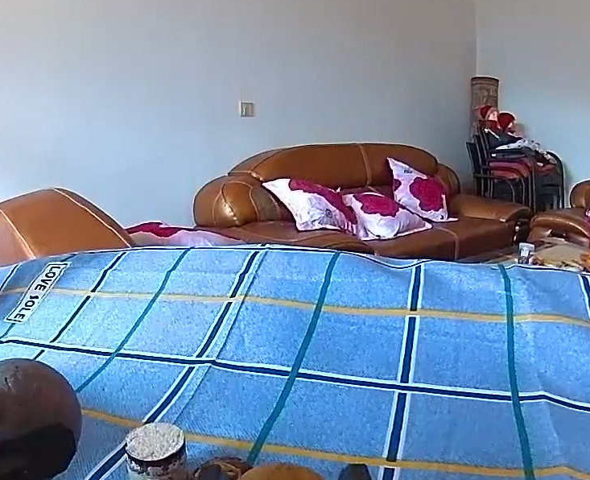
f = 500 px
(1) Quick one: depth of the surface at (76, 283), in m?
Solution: I'd say 0.486 m.
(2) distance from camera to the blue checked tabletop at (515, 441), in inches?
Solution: The camera is 10.0 in from the blue checked tabletop at (515, 441).
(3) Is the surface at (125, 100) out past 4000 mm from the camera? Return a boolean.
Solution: False
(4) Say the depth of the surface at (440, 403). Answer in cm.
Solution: 29.9 cm or so.
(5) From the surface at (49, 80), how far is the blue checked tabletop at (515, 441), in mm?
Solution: About 2512 mm, straight-line.
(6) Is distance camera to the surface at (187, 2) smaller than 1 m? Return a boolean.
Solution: False
